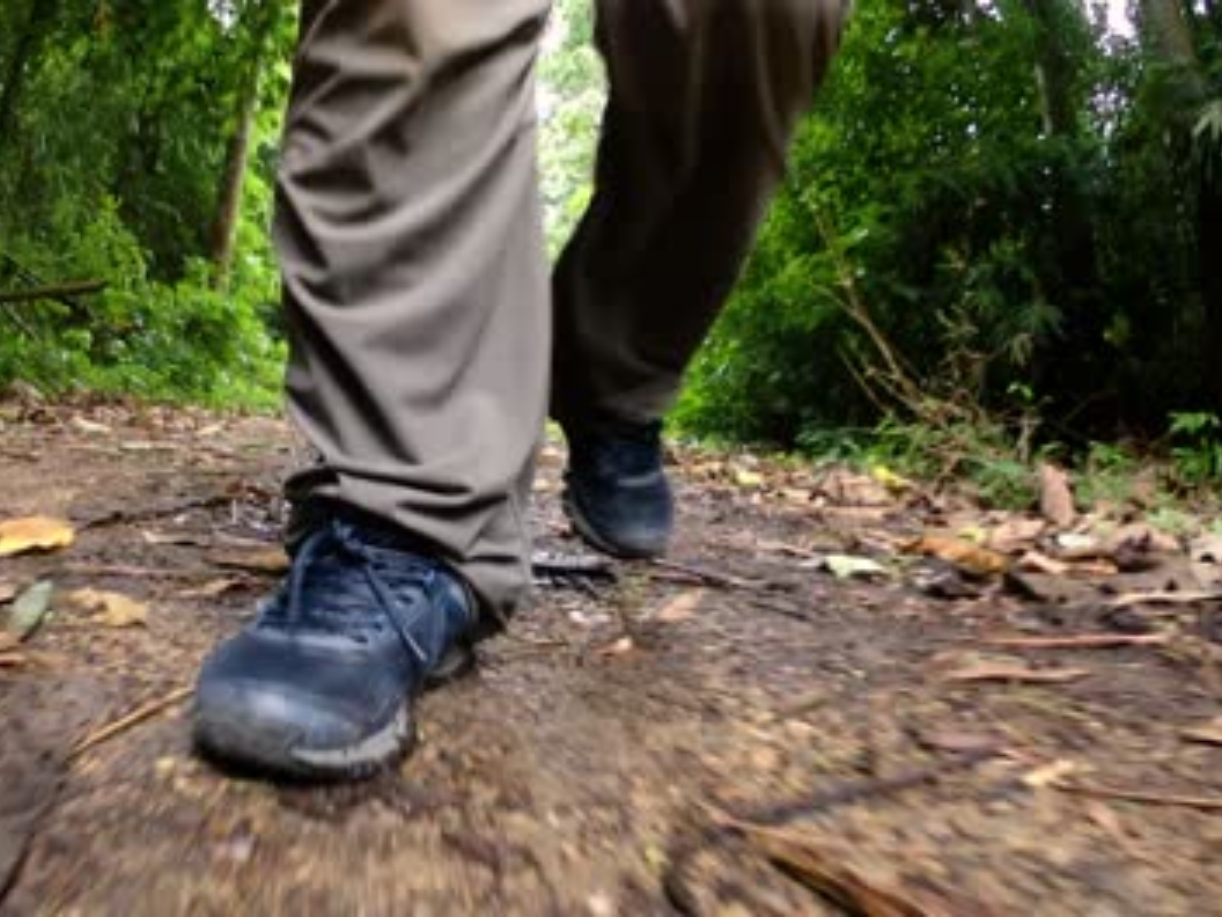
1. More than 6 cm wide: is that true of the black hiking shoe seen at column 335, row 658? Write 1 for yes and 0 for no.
1
